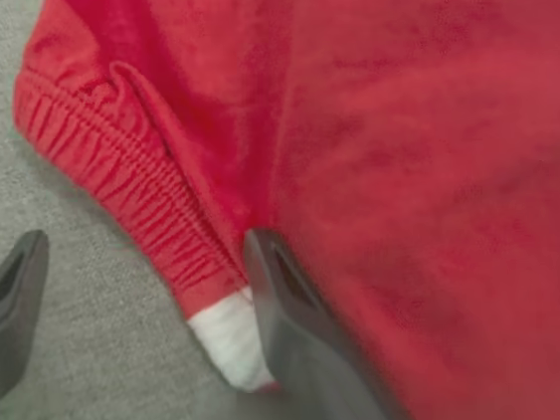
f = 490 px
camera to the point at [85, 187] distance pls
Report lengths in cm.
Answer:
10.6 cm.
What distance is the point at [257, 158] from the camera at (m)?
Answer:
0.111 m.
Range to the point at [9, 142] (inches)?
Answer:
4.7 in.
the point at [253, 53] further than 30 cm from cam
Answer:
No.
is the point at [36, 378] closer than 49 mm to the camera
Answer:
No.
